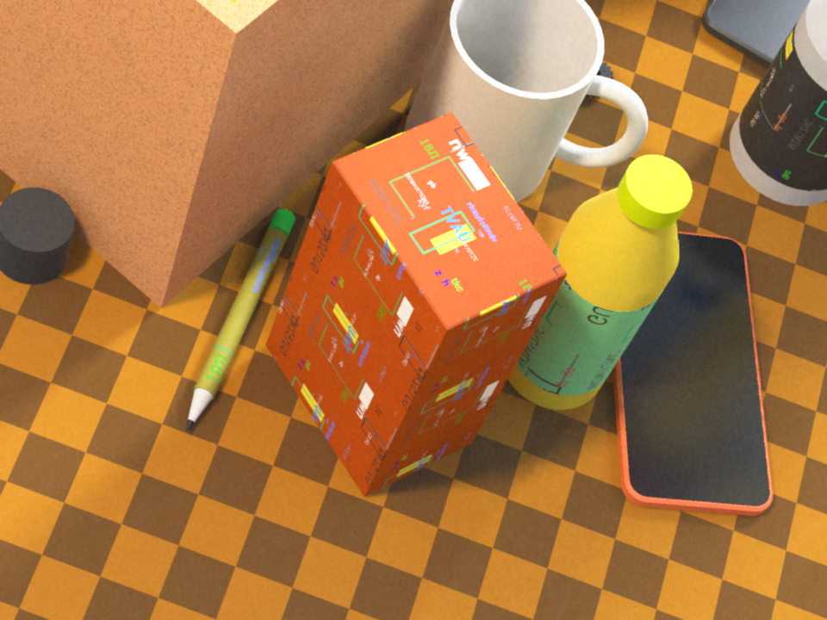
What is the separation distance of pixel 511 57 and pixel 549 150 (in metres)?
0.066

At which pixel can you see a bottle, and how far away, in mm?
[605, 283], 995 mm

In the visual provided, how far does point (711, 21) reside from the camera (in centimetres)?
123.1

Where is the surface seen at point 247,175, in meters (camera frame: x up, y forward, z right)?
(0.062, 1.034, -0.077)

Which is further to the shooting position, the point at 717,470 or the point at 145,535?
the point at 717,470

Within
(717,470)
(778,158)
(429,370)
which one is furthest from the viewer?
(778,158)

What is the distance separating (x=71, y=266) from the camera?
42.12 inches

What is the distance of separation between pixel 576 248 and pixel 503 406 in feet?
0.389

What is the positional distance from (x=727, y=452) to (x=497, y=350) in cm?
17.7

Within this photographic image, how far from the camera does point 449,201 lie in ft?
3.085

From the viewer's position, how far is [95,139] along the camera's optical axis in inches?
39.77

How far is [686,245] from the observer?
1.150m

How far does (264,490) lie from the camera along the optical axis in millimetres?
1034

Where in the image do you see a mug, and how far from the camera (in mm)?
(526, 63), 1151 mm

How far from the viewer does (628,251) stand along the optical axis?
98.4 cm

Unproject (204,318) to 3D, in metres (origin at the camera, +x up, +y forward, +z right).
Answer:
(-0.004, 1.072, -0.100)

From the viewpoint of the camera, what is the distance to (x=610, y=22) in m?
1.224

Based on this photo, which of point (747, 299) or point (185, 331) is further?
point (747, 299)

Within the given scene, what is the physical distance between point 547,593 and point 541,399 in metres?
0.099
